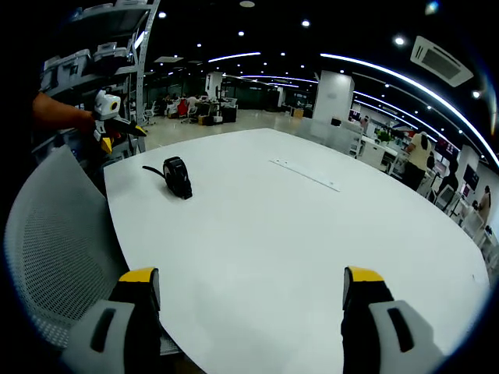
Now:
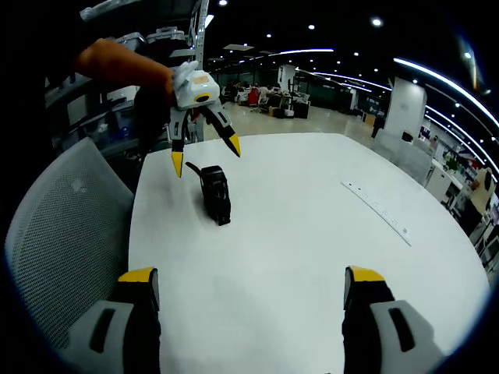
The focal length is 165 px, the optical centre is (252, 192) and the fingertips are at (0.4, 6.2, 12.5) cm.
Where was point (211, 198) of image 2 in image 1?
[174, 181]
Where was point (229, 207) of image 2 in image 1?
[190, 185]
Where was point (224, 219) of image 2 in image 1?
[188, 193]
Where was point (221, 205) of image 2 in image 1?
[183, 184]
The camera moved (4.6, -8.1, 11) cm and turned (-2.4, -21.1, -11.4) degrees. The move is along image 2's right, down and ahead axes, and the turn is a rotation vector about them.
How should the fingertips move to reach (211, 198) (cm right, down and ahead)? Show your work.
Match in image 1: (174, 181)
Lens distortion: too large to triangulate
Depth ≈ 29.6 cm
Right of the camera ≈ -7.5 cm
Down from the camera ≈ 1.0 cm
Offset = (right, down, depth) - fingertips = (-7.5, 1.0, 29.6) - (0.4, 6.2, 12.5) = (-7.9, -5.2, 17.1) cm
Between the fingers? no
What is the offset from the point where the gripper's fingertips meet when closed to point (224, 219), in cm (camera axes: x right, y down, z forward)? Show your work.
Match in image 1: (188, 193)
Lens distortion: small
With the camera's turn undone = (188, 193) rotated by (2.4, 21.1, 11.4) degrees = (253, 180)
Disparity in y = 180 - 219 = -39 px
Pixels from centre = 180 - 192 = -12 px
Depth = (focal length × move down - pixels from centre × move ahead) / disparity = (165 × (-8.1) - (-12) × 11) / (-39) = (-1336.5 - (-132)) / (-39) = -1204.5 / (-39) = 30.9 cm
Right of the camera = (x - centre x) × depth / focal length = (224 - 252) × 30.9 / 165 = -5.2 cm
Down from the camera = (y - centre y) × depth / focal length = (219 - 192) × 30.9 / 165 = 5.1 cm
Offset = (right, down, depth) - fingertips = (-5.2, 5.1, 30.9) - (0.4, 6.2, 12.5) = (-5.6, -1.1, 18.4) cm
Between the fingers? no
